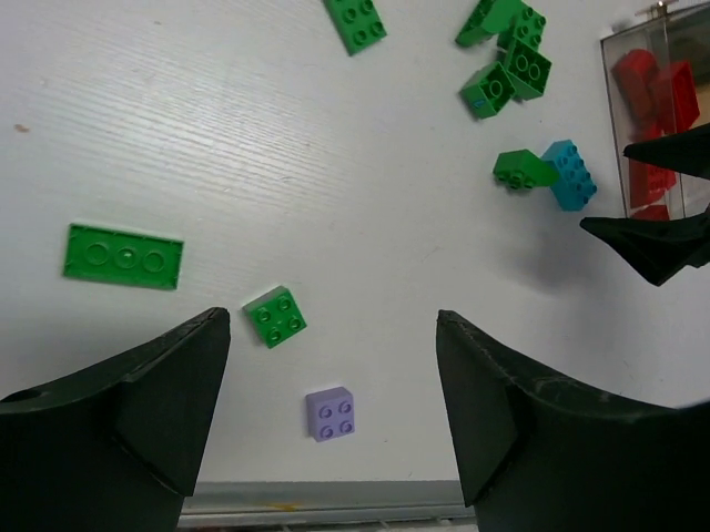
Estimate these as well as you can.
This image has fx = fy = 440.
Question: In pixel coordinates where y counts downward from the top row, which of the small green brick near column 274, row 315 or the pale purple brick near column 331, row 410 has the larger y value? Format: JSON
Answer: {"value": "the pale purple brick"}

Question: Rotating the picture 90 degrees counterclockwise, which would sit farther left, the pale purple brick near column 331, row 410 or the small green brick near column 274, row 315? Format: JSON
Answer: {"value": "the small green brick"}

